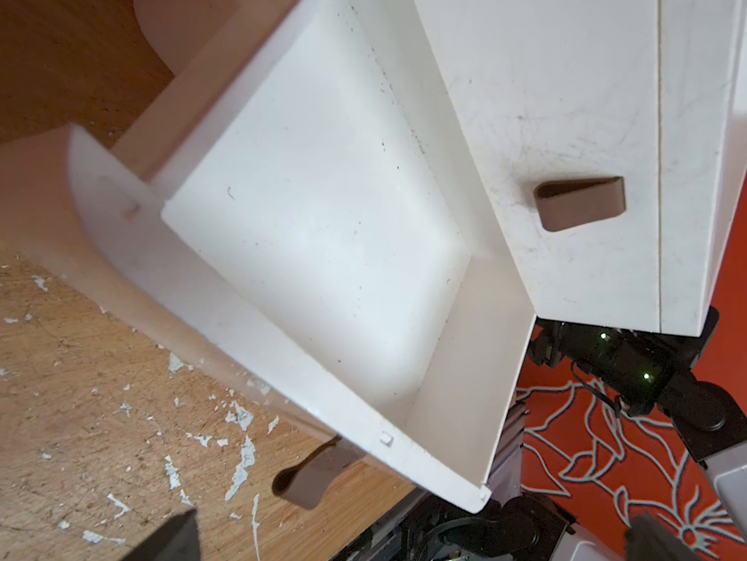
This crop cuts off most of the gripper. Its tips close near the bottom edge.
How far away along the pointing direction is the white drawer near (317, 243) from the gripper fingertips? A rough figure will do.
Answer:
About 14 centimeters, forward only.
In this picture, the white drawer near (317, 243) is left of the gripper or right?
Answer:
Left, no doubt.
